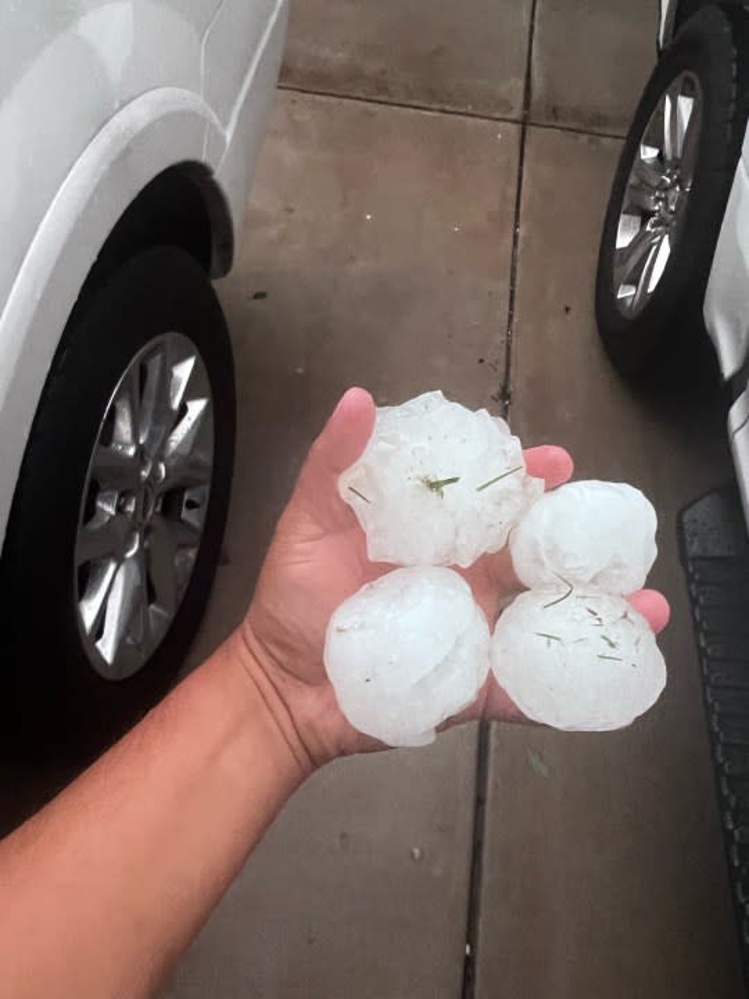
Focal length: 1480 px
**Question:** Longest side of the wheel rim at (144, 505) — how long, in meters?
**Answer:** 0.48 meters

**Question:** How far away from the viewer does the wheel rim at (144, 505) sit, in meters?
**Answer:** 2.04 meters

